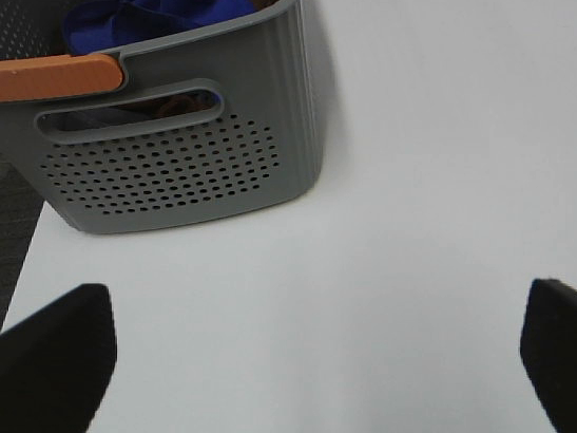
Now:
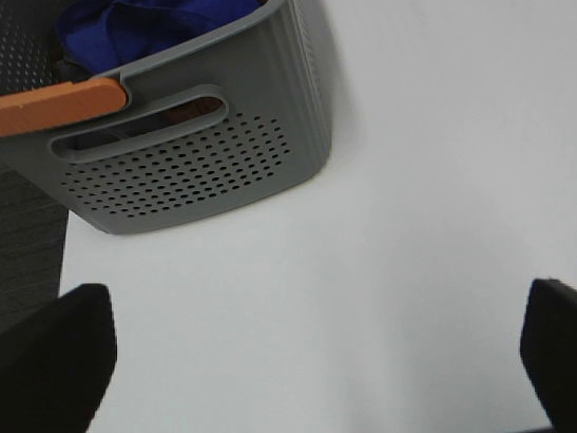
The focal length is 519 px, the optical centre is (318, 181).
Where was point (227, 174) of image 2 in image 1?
[212, 180]
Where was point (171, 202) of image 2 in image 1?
[151, 202]
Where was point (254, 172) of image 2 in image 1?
[240, 182]
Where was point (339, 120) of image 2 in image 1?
[331, 146]
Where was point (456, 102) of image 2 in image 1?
[448, 141]
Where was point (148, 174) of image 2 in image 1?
[131, 168]
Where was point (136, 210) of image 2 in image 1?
[113, 207]
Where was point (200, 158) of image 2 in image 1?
[188, 158]
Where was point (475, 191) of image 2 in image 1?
[460, 227]
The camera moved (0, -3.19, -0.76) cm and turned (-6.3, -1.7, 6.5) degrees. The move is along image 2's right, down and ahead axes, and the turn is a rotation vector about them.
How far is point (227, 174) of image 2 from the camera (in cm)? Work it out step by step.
In image 1: (212, 180)
Lens distortion: small
Without the rotation = (212, 180) rotated by (6.3, 1.7, -6.5) degrees = (225, 134)
Parallax in y = 134 − 174 = -40 px
Pixels from centre = 134 − 181 = -47 px
Depth = (focal length × move down − pixels from centre × move ahead) ÷ parallax = (519 × (-3.19) − (-47) × (-0.76)) ÷ (-40) = (-1655.61 − 35.72) ÷ (-40) = -1691.33 ÷ (-40) = 42.3 cm
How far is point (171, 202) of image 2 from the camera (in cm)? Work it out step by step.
In image 1: (151, 202)
Lens distortion: small
Without the rotation = (151, 202) rotated by (6.3, 1.7, -6.5) degrees = (168, 163)
Parallax in y = 163 − 202 = -39 px
Pixels from centre = 163 − 181 = -18 px
Depth = (focal length × move down − pixels from centre × move ahead) ÷ parallax = (519 × (-3.19) − (-18) × (-0.76)) ÷ (-39) = (-1655.61 − 13.68) ÷ (-39) = -1669.29 ÷ (-39) = 42.8 cm
